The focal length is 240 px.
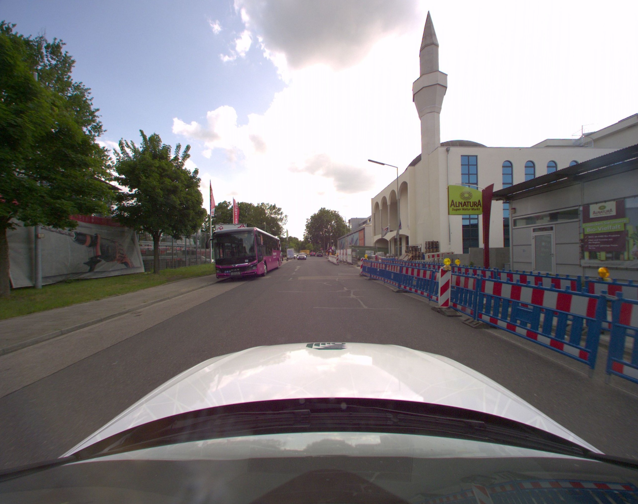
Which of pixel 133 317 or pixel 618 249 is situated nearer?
pixel 133 317

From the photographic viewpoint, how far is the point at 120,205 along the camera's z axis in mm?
14713

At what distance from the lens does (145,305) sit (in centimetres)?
814

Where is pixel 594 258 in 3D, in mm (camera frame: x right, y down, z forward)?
(12003, 279, 10332)

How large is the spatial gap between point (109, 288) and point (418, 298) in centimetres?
1338

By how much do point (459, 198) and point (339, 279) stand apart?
27.1 feet

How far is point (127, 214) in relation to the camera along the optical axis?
14.2 m

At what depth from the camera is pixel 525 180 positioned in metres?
11.9

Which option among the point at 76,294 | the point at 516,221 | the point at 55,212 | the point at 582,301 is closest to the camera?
the point at 582,301

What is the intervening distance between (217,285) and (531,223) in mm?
17563

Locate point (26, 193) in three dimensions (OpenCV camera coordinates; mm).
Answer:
(-8873, -1730, 7450)

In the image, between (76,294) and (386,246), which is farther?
(386,246)

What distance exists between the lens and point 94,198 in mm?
9176

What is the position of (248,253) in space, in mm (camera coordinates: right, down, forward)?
(-4224, 127, 14533)

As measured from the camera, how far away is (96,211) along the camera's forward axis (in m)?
9.01

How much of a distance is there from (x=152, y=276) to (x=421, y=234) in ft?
80.3

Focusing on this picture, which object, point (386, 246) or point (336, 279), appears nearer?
point (336, 279)

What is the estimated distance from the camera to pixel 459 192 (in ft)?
45.1

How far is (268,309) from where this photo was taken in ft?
21.1

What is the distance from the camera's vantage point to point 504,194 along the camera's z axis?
1457 cm

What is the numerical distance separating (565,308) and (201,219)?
1899 centimetres

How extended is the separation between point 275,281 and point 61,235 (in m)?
11.2

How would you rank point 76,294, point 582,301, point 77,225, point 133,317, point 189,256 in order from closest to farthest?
point 582,301, point 133,317, point 76,294, point 77,225, point 189,256
